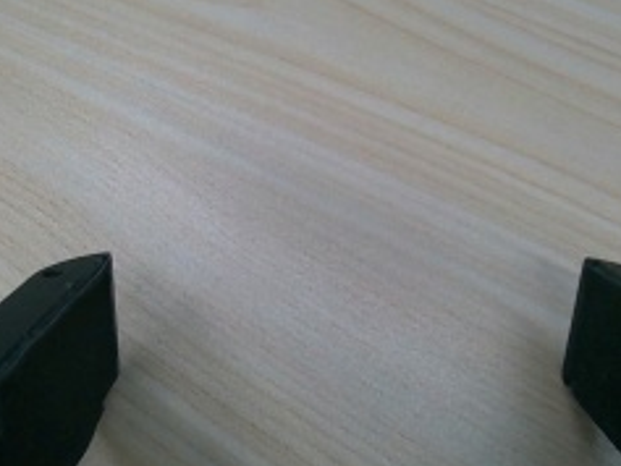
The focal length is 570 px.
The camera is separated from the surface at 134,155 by 5 in.
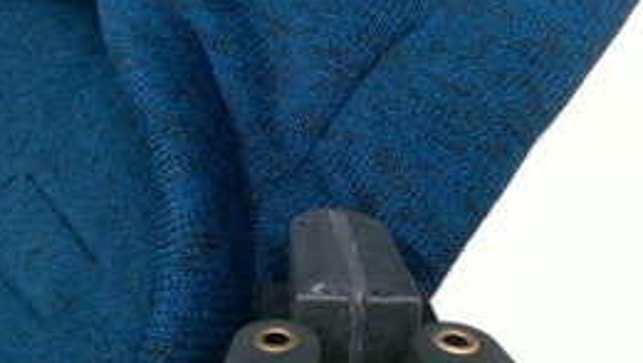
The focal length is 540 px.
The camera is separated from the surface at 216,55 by 5 in.
